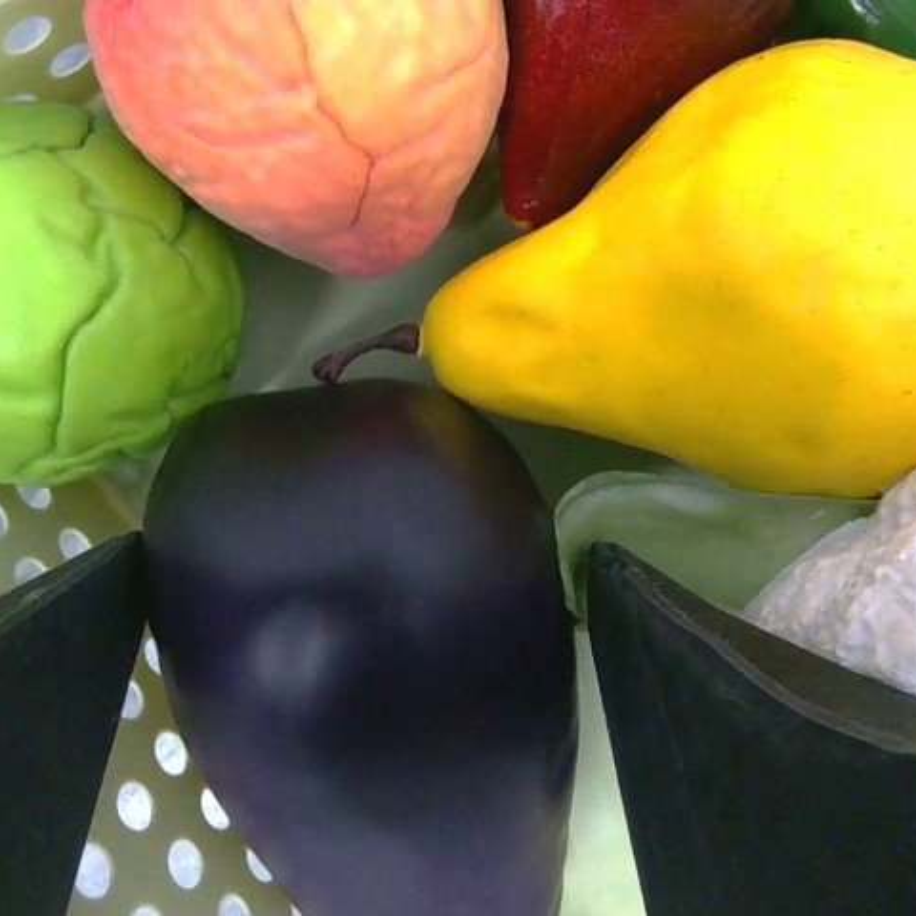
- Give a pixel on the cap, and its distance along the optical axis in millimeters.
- no cap visible
- Find a glossy dark purple eggplant. Give the pixel, then the depth in millimeters.
- (352, 632), 116 millimetres
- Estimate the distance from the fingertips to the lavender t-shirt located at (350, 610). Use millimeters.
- no lavender t-shirt visible
